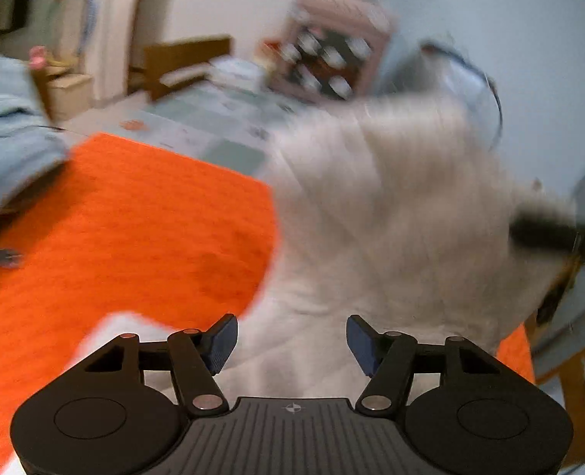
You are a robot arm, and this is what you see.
The camera depth at the point at (440, 368) is 8 cm.
The distance from the camera to the point at (526, 146) is 80 cm.
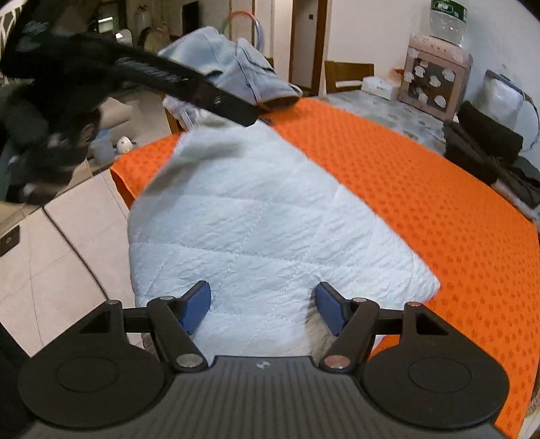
The camera depth at the point at (312, 25) is 288 cm.
The distance from the camera to the point at (258, 60) is 59 cm.
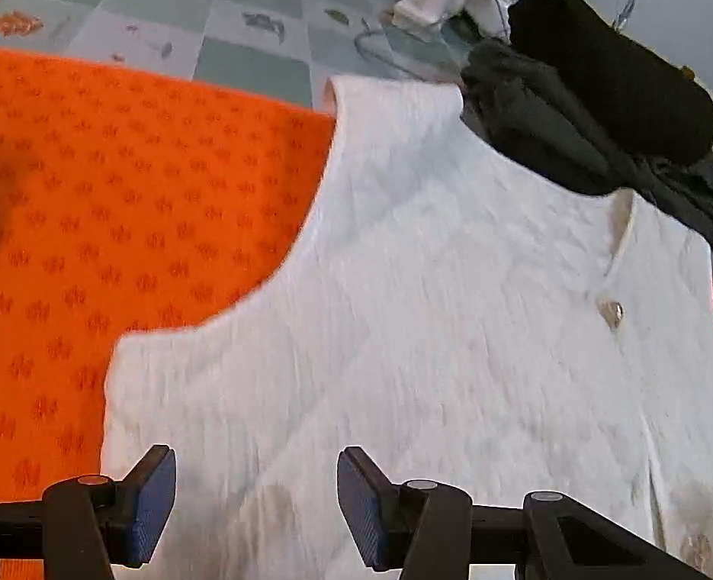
The camera depth at the point at (136, 394) is 18 cm.
The distance from the camera to the point at (120, 288) is 25 cm.
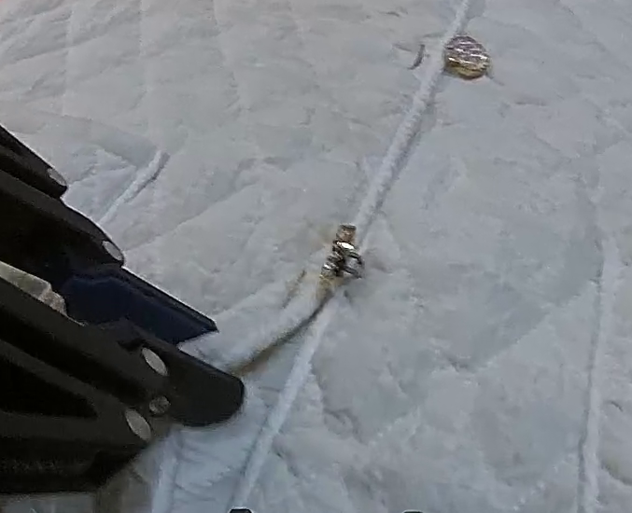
The camera depth at the point at (454, 475) is 18 cm.
The distance from the camera to the point at (326, 159) is 27 cm.
